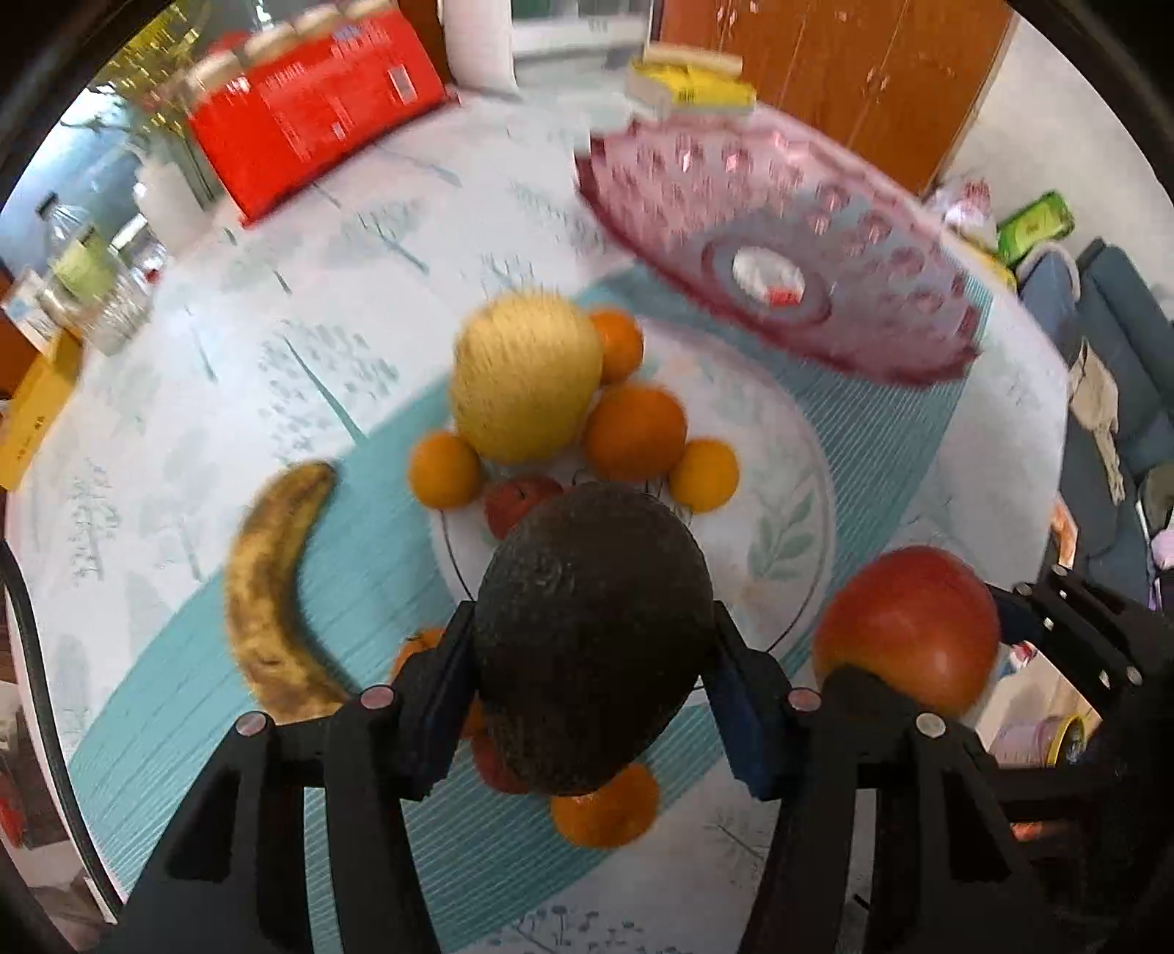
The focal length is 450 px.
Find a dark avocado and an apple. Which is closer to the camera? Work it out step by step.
Dark avocado: at (593, 621), depth ≈ 8.9 cm
Apple: at (511, 498), depth ≈ 18.1 cm
Compare the depths: 8.9 < 18.1
Answer: dark avocado
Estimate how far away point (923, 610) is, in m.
0.100
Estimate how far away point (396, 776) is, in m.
0.062
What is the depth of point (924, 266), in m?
0.231
